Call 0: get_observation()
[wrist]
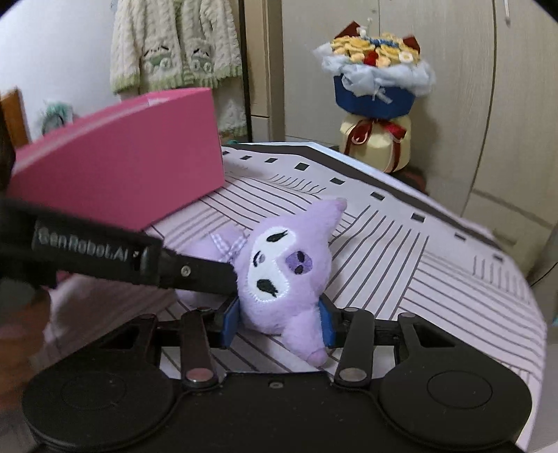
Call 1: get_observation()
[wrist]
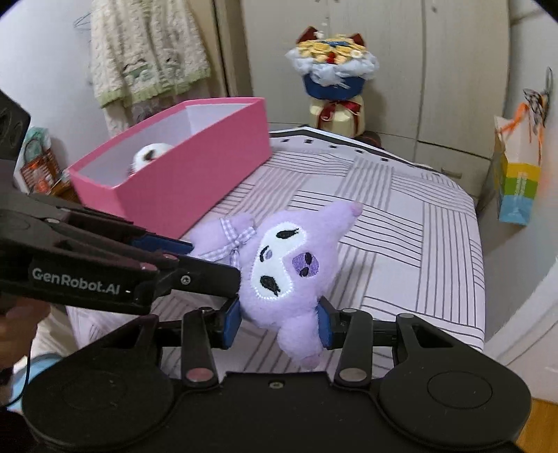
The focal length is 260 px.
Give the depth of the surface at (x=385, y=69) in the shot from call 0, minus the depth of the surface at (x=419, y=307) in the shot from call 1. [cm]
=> 18.4cm.
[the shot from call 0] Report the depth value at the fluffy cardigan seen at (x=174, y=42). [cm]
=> 72.2cm.
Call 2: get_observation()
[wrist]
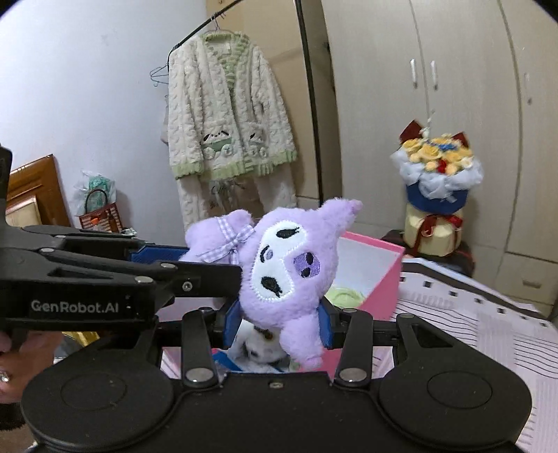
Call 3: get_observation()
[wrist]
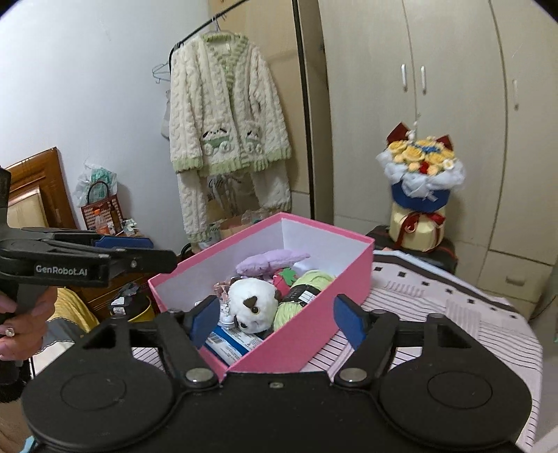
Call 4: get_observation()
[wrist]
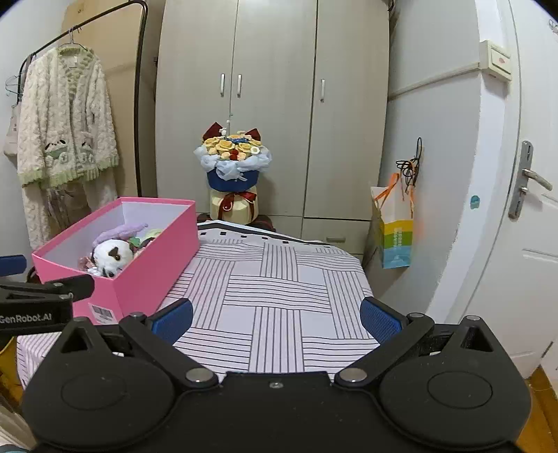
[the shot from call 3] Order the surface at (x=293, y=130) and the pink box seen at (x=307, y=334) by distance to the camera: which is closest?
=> The pink box seen at (x=307, y=334).
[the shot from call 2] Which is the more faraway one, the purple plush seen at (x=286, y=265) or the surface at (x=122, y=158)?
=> The surface at (x=122, y=158).
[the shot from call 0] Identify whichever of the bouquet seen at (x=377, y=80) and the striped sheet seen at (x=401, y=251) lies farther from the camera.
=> The bouquet.
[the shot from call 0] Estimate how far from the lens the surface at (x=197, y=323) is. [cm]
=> 8.7cm.
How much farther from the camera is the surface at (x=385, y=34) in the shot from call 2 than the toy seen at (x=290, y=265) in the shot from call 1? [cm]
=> 50.2cm.
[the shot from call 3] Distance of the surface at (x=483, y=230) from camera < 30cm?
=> No.
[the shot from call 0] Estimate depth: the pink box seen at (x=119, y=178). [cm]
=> 19.1cm.
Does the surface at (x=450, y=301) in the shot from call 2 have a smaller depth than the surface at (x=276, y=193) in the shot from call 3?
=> Yes.
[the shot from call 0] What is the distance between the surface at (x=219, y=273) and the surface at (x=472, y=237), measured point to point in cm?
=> 27.3cm.
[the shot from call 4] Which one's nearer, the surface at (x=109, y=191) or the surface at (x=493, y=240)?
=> The surface at (x=493, y=240).
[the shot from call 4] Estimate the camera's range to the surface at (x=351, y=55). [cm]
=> 89.6cm.
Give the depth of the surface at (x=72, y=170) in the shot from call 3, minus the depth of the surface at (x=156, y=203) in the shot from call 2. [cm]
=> -37.2cm.
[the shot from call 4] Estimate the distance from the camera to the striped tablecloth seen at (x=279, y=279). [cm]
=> 48.6cm.
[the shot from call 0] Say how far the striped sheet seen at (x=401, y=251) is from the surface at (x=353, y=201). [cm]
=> 8.7cm.
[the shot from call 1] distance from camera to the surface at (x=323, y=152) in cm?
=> 46.4cm.
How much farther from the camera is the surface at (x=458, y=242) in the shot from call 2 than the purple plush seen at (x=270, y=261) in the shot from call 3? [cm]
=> 22.8cm.
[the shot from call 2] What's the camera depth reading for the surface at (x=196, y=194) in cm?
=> 101.3cm.
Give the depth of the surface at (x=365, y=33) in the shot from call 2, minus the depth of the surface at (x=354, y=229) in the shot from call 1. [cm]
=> 36.7cm.
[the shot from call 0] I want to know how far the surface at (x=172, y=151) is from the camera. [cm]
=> 21.9cm.
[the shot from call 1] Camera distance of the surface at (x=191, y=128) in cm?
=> 50.7cm.
